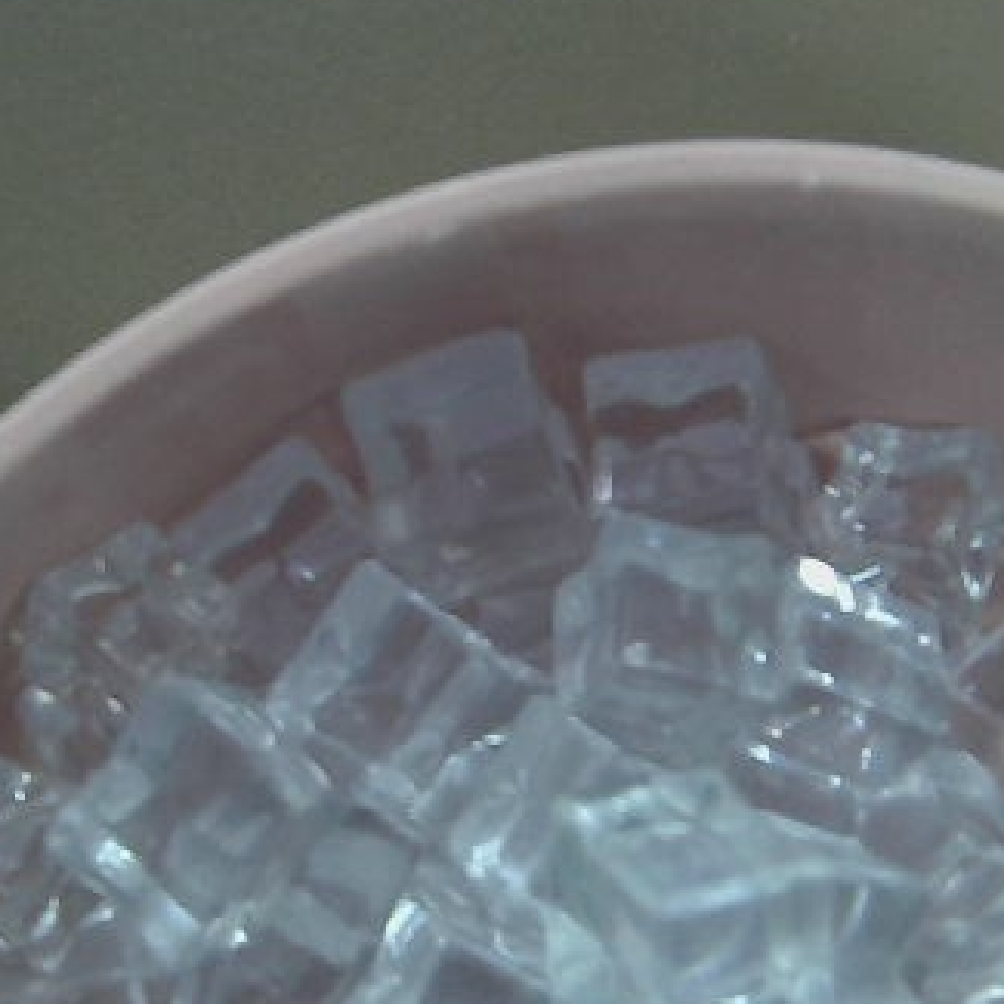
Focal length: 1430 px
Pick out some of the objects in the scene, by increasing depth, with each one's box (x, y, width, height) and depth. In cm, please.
- clear plastic ice cube: [46, 677, 285, 281], 16.1 cm
- clear plastic ice cube: [266, 562, 272, 269], 16.5 cm
- clear plastic ice cube: [12, 522, 223, 260], 16.5 cm
- clear plastic ice cube: [553, 516, 229, 250], 16.8 cm
- clear plastic ice cube: [343, 331, 247, 290], 16.9 cm
- clear plastic ice cube: [584, 337, 228, 197], 17.1 cm
- clear plastic ice cube: [170, 436, 201, 250], 17.2 cm
- clear plastic ice cube: [775, 556, 176, 179], 17.3 cm

